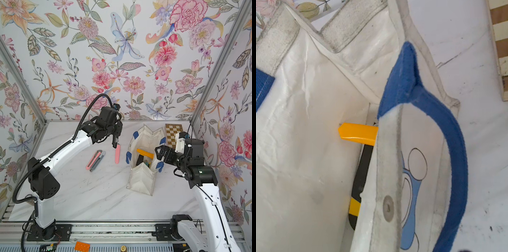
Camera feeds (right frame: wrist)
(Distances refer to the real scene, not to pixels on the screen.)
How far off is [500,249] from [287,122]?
27.8 centimetres

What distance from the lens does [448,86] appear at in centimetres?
39.0

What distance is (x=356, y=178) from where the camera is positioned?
363 millimetres

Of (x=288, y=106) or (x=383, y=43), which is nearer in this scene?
(x=383, y=43)

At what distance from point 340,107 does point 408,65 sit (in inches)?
8.11

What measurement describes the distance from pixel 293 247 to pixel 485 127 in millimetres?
285

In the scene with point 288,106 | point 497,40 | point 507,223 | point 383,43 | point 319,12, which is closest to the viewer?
point 383,43

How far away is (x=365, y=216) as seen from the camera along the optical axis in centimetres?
16.3

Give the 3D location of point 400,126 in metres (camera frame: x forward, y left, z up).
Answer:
(0.142, -0.009, 0.000)

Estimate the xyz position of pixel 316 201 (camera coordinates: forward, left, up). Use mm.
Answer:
(310, 91, -95)

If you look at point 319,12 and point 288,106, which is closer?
point 288,106

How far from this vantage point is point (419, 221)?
311mm

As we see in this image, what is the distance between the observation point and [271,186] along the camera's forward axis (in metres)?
0.248

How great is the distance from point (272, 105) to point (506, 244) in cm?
30.0

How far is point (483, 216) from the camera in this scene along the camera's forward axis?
31.5cm

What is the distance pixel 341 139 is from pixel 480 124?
19.3cm

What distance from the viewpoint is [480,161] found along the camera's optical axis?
339 mm

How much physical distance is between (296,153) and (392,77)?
0.177 m

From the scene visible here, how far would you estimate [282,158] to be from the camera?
0.265 m

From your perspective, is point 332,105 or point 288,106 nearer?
point 288,106

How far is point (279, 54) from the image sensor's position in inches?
8.76

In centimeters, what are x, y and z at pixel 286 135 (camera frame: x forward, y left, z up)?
(25.9, 11.1, -1.0)

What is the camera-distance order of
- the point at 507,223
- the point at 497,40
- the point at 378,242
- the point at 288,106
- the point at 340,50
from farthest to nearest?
1. the point at 497,40
2. the point at 507,223
3. the point at 288,106
4. the point at 340,50
5. the point at 378,242
